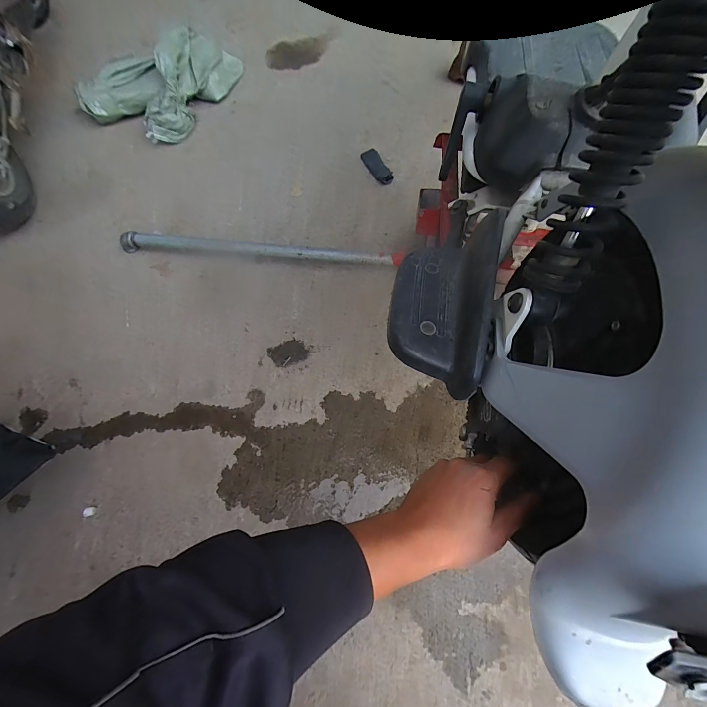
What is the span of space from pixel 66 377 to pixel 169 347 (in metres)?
0.216

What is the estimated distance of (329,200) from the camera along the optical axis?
3.043ft

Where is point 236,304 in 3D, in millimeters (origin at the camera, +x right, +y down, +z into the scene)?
(-271, -113, 779)

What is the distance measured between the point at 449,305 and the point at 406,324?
5.4 cm

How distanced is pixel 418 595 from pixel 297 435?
332 millimetres

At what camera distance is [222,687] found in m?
0.169

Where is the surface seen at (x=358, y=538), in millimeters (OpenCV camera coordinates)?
(4, 140, 255)

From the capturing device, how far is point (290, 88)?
3.931 feet

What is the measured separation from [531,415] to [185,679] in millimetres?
266

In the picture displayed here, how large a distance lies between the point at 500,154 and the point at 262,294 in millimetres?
562

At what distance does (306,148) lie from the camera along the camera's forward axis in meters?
1.013

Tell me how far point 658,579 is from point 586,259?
20.3 cm

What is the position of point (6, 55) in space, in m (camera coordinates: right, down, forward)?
(-0.955, -0.819, 0.927)

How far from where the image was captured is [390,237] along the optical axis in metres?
0.858

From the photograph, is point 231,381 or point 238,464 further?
point 231,381

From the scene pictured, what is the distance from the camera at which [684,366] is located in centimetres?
18.1

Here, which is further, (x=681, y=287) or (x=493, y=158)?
(x=493, y=158)

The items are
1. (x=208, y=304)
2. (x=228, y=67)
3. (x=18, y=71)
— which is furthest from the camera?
(x=228, y=67)

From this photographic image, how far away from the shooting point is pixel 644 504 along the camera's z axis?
0.618 ft

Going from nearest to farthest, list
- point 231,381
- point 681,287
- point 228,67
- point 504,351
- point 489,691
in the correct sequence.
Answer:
point 681,287 → point 504,351 → point 489,691 → point 231,381 → point 228,67

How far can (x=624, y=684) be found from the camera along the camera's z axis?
228 millimetres

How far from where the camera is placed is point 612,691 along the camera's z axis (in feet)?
0.747

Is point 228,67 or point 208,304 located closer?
point 208,304
